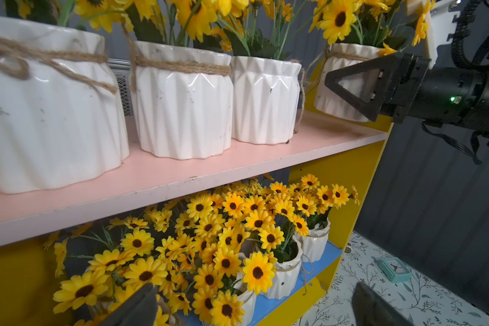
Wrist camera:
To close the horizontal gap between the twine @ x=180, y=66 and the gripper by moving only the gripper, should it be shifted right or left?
left
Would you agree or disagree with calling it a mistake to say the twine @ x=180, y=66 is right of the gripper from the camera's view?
agree
